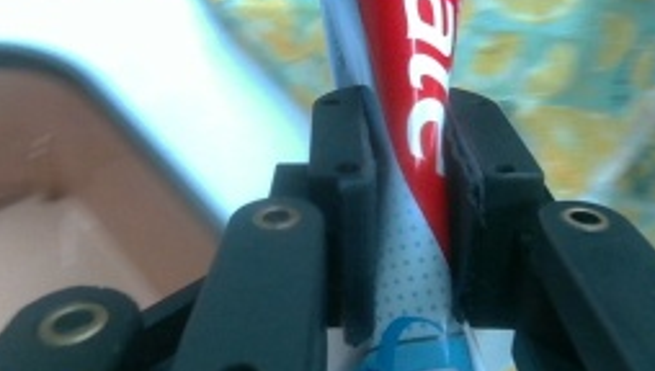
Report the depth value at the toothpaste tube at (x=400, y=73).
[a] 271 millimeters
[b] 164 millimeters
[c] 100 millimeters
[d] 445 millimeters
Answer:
c
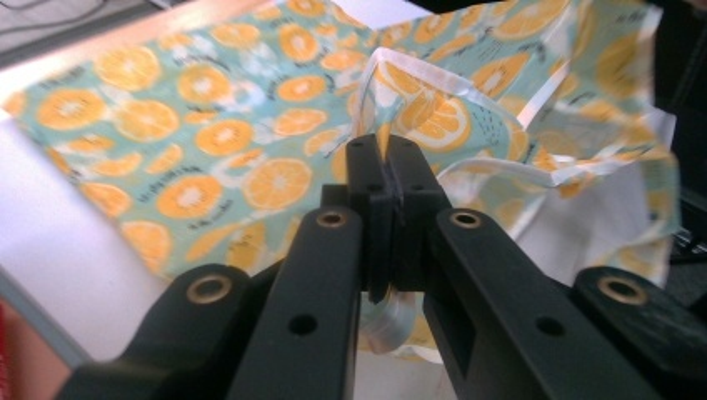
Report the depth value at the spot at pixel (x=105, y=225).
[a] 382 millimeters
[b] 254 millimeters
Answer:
b
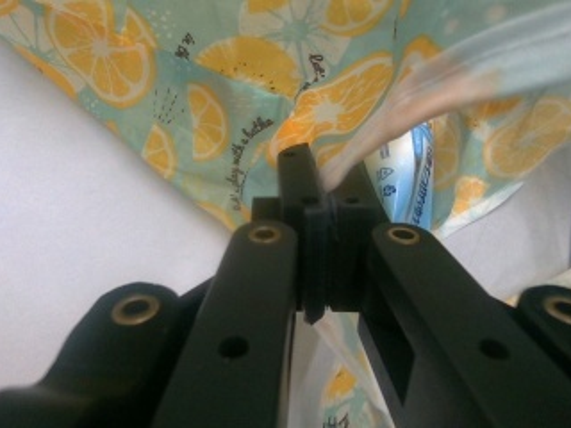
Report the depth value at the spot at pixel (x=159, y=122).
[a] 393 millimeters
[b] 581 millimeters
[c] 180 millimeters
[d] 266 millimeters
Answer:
c
